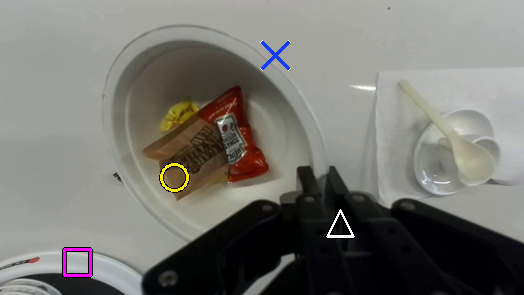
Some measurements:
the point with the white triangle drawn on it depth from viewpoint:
13.4 cm.
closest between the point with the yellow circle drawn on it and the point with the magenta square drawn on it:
The point with the yellow circle drawn on it.
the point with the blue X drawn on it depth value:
33.0 cm.
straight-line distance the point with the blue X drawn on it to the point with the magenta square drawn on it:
32.2 cm.
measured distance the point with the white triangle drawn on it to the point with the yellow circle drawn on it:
14.6 cm.
